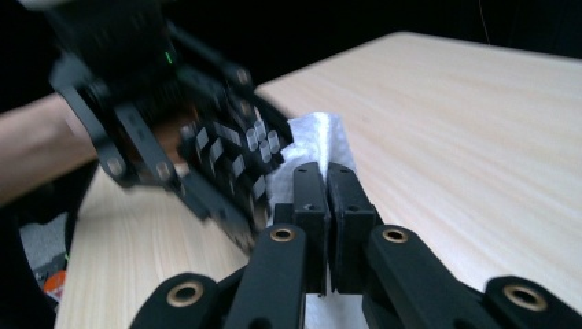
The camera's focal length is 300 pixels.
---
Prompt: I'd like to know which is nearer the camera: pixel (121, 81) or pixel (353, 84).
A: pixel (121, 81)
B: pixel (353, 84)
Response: A: pixel (121, 81)

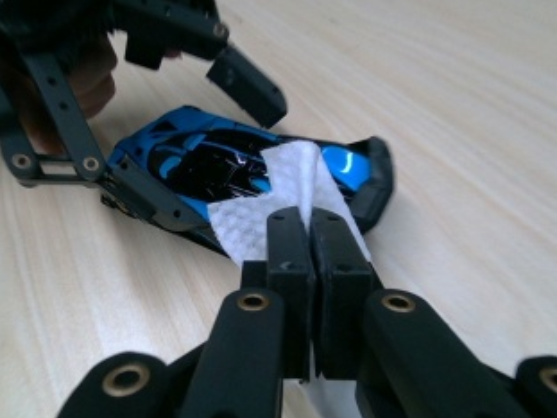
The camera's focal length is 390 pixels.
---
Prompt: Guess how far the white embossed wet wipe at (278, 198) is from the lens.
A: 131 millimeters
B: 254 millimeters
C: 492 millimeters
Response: A: 131 millimeters

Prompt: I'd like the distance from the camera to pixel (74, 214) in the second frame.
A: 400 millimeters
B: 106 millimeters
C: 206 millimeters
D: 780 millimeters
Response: C: 206 millimeters

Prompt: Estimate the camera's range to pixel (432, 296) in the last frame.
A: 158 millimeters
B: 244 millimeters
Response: A: 158 millimeters

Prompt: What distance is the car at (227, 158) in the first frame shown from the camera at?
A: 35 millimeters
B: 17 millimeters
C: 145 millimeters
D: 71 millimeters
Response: C: 145 millimeters

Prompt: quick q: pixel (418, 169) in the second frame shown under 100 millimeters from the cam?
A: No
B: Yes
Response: A: No

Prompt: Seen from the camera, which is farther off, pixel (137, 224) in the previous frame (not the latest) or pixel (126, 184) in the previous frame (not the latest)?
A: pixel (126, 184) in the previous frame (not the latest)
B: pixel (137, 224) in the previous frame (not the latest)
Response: B: pixel (137, 224) in the previous frame (not the latest)

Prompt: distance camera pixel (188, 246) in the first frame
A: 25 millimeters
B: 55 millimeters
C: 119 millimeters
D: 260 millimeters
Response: D: 260 millimeters

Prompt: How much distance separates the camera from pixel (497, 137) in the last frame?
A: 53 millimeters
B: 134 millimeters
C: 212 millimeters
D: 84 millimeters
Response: C: 212 millimeters

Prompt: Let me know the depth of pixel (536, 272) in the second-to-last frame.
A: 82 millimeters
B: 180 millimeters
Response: B: 180 millimeters

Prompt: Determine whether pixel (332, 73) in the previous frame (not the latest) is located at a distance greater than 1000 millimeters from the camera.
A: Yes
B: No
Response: B: No

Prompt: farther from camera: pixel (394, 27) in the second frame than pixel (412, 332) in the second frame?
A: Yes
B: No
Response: A: Yes

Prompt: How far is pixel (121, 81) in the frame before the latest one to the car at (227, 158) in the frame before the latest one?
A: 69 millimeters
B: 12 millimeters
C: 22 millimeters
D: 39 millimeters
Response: A: 69 millimeters

